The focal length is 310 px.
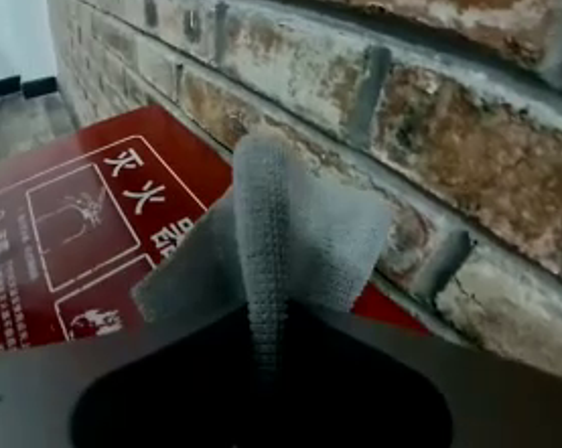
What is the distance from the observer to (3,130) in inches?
41.55

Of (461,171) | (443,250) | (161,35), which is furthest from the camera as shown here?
(161,35)

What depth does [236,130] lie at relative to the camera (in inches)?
8.12

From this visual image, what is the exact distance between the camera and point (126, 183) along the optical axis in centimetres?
16.8

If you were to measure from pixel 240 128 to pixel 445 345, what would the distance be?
175mm

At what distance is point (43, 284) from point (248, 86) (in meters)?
0.156

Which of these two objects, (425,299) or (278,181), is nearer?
(278,181)

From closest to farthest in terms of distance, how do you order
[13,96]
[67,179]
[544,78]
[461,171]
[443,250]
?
[544,78] → [461,171] → [443,250] → [67,179] → [13,96]

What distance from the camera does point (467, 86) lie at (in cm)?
8.9

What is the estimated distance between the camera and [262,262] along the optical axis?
0.330 feet

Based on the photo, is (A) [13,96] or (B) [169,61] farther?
(A) [13,96]

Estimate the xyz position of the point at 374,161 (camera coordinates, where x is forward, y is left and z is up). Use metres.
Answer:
(0.134, -0.043, 0.028)

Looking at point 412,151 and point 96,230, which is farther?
point 96,230

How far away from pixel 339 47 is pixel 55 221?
170mm

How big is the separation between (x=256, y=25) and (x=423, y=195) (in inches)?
4.93

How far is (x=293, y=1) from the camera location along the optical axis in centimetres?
12.1

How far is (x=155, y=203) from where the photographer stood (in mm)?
160

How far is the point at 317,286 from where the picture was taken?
114 mm

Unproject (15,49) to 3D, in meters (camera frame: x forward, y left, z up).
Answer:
(1.114, 1.412, 0.837)

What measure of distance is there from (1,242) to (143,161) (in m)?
0.096

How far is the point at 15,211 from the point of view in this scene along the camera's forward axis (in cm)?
14.5

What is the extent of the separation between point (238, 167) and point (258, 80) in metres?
0.088

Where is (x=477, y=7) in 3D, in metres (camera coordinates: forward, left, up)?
(0.072, -0.065, 0.066)
